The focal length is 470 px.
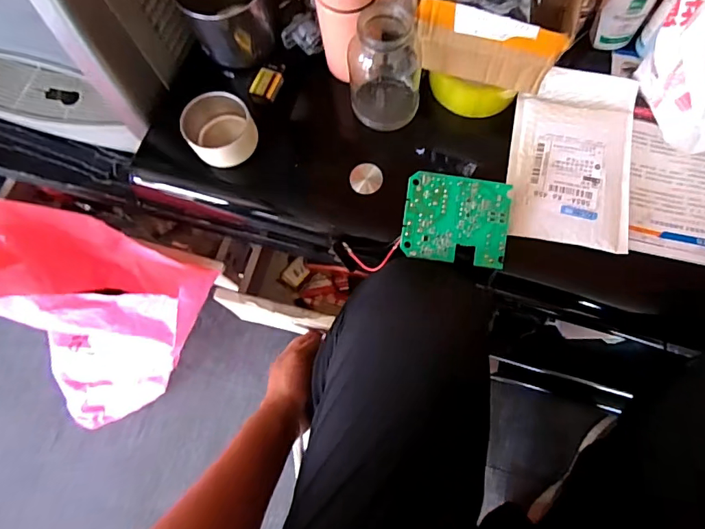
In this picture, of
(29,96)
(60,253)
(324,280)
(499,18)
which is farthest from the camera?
(324,280)

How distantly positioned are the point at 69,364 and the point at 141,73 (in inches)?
20.20

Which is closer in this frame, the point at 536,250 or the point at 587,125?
the point at 587,125

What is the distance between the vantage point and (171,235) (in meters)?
0.741

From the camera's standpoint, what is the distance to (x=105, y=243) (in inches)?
23.69

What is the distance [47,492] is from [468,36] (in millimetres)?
946

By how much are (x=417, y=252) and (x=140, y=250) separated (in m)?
0.340

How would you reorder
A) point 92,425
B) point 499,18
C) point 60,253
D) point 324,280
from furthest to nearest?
point 92,425
point 324,280
point 60,253
point 499,18

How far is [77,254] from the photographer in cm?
67.2

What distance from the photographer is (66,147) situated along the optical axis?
644 mm

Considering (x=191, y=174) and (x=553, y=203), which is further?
(x=191, y=174)

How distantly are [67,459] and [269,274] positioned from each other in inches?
18.18

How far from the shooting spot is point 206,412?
0.874m

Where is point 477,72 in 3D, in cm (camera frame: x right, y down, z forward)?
(12.8, -19.5, 45.2)

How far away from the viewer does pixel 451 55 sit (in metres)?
0.441

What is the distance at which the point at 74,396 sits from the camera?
0.816 meters

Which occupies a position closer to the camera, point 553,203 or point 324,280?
point 553,203

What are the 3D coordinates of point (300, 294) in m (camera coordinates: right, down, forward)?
(-0.074, 0.042, 0.749)

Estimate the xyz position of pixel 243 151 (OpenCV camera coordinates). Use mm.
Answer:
(-109, -118, 499)

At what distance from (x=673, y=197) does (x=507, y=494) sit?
1.812 ft

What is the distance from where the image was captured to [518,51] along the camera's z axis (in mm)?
408

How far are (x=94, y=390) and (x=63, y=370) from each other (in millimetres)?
56

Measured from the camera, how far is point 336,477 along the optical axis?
1.314ft
